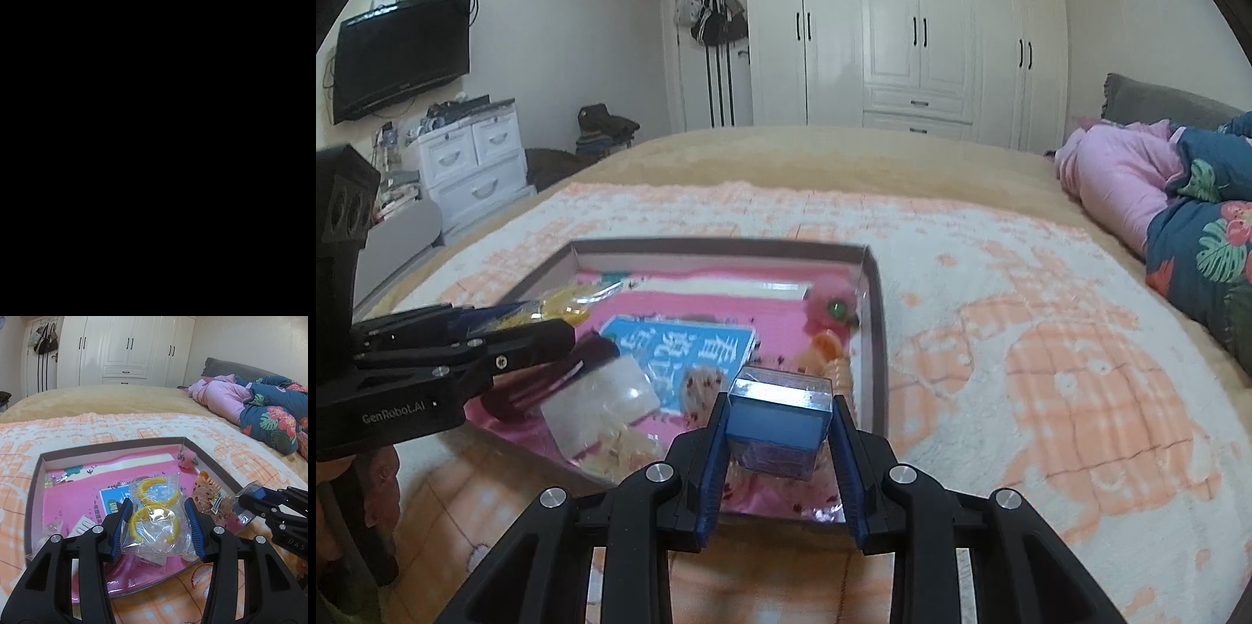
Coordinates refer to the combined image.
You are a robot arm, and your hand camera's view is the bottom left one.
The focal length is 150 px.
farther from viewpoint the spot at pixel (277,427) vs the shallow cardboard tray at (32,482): the spot at pixel (277,427)
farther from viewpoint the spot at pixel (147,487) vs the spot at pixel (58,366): the spot at pixel (58,366)
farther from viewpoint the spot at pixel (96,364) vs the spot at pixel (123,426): the spot at pixel (96,364)
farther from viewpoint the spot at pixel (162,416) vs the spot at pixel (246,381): the spot at pixel (246,381)
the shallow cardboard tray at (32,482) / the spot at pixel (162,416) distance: 0.490 meters
